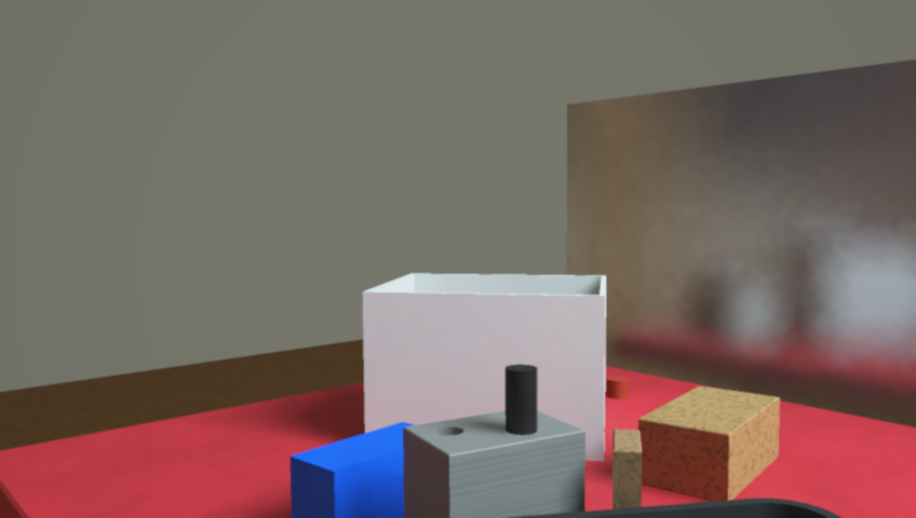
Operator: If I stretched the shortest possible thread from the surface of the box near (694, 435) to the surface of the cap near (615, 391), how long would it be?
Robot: 135 mm
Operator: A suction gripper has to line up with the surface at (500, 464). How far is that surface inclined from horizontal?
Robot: 90°
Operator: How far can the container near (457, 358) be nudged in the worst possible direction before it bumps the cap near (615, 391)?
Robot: 34 mm
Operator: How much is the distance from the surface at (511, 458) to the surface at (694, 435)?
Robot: 177 mm
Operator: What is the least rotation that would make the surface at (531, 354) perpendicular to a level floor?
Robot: 0°
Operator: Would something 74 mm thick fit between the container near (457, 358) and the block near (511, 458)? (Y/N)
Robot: Y
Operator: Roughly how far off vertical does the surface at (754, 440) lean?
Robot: 0°
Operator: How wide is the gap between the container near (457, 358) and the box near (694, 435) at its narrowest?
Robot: 38 mm
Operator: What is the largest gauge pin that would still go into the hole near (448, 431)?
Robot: 15 mm
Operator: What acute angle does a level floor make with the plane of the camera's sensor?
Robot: 86°
